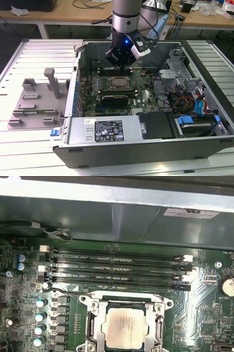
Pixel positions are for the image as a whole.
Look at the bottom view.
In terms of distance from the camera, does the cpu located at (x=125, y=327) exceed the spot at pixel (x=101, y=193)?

Yes.

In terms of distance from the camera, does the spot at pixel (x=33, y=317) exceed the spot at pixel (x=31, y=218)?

Yes.

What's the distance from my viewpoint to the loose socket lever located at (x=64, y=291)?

234 mm.

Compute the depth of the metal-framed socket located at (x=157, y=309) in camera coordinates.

228 mm.

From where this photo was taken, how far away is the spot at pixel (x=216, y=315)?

234 mm.

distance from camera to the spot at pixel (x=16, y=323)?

229 mm.

